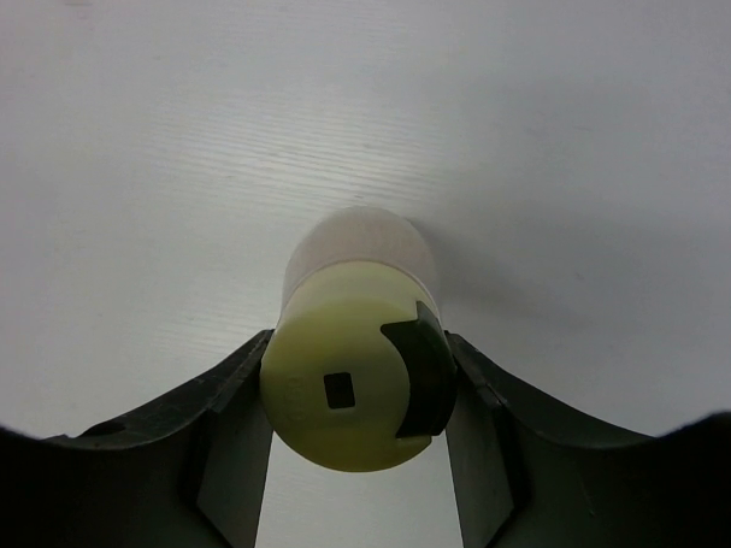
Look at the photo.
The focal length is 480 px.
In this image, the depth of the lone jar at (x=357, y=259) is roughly 135 millimetres.
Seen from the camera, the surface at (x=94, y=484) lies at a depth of 51 millimetres.
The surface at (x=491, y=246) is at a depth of 235 millimetres.
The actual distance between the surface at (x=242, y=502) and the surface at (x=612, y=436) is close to 78 millimetres.
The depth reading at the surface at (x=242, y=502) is 104 millimetres.
